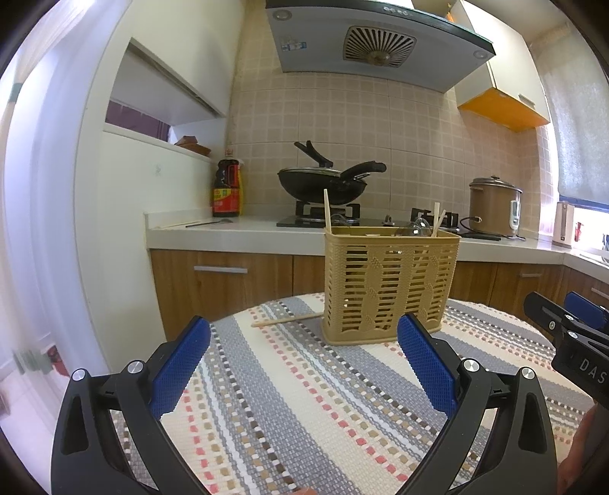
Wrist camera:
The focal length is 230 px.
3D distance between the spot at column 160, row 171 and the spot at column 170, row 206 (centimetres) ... 11.9
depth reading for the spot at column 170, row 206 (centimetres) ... 62.9
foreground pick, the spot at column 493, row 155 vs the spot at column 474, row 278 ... spot at column 474, row 278
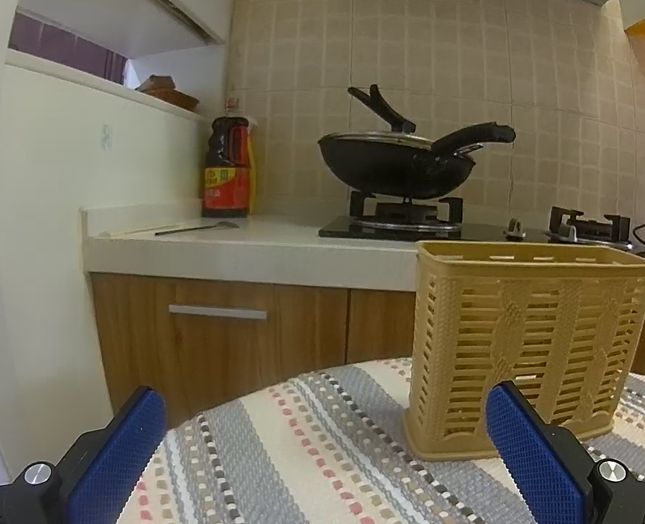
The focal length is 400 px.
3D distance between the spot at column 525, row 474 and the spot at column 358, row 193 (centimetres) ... 73.3
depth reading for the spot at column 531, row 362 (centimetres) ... 23.0
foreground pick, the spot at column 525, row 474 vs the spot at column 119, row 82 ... spot at column 525, row 474
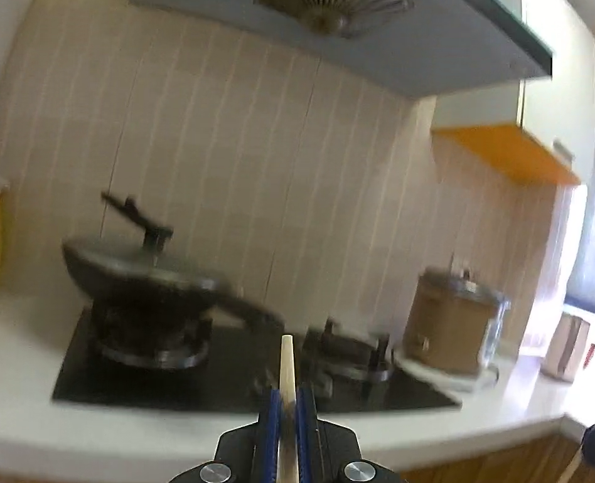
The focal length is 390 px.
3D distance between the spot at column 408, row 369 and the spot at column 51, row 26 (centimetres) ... 123.7
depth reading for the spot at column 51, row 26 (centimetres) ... 70.8
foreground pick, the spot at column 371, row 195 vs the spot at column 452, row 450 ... spot at column 452, row 450
